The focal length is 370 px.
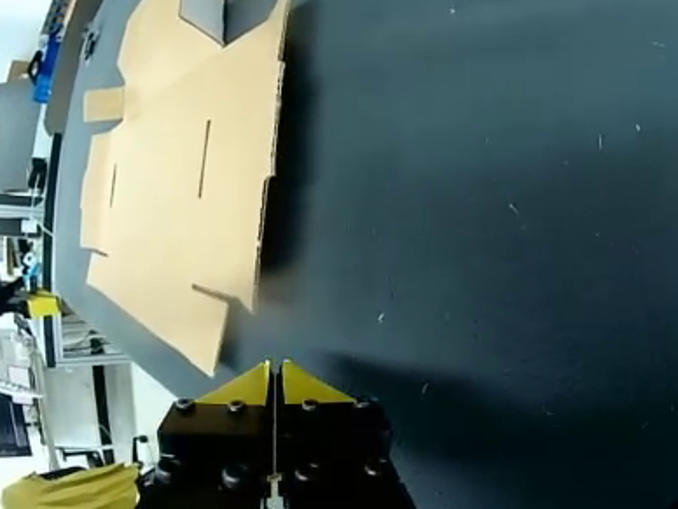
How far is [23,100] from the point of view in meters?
2.011

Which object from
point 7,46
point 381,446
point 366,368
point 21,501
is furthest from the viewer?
point 7,46

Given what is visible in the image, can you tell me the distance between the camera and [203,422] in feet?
0.228

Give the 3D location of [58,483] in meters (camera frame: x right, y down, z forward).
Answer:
(-1.547, 1.398, 1.366)

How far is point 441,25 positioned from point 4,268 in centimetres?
269.4

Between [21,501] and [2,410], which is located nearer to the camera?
[21,501]

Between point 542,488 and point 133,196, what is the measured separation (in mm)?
314

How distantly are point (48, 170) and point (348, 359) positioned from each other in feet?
5.050

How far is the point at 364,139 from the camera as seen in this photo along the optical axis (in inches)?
4.71

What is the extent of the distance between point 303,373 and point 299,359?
0.041 m

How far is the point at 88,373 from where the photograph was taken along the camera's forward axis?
266.8cm

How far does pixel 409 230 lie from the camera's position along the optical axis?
0.358ft

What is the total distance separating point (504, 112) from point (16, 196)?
163.1 cm

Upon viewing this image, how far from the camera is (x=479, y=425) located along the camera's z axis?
91 millimetres

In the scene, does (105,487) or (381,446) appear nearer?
(381,446)

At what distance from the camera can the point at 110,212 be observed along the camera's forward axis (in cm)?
31.1

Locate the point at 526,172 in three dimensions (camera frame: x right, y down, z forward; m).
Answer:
(0.050, -0.020, 0.086)

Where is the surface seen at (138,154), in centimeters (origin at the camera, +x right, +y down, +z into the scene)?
(-16.3, -8.2, 26.3)

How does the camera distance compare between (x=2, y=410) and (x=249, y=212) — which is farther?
(x=2, y=410)

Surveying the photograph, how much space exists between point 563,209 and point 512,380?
45mm

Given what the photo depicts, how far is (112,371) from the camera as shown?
2673mm

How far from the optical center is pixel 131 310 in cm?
24.8

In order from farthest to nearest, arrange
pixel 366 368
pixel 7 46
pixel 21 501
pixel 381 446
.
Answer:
pixel 7 46, pixel 21 501, pixel 366 368, pixel 381 446
